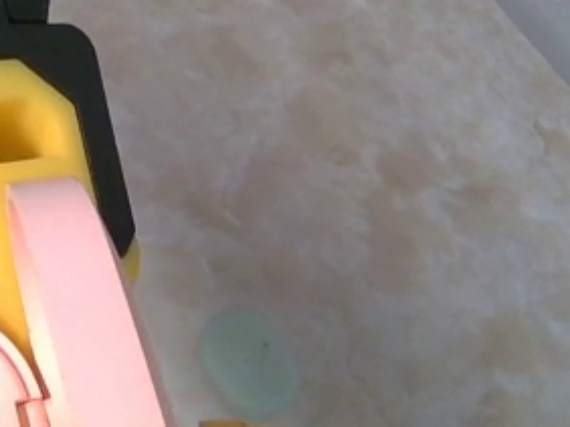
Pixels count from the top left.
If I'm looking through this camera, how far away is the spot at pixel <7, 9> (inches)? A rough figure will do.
It's 5 inches away.
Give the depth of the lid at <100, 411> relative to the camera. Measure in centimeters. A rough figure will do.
7 centimeters, roughly.
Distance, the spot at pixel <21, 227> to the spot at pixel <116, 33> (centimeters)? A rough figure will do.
~51 centimeters
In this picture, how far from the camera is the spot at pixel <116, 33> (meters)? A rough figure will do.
Estimated at 0.56 meters.
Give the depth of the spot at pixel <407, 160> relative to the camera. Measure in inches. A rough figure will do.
The camera is 23 inches from the spot at pixel <407, 160>.
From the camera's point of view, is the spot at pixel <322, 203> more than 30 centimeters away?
yep
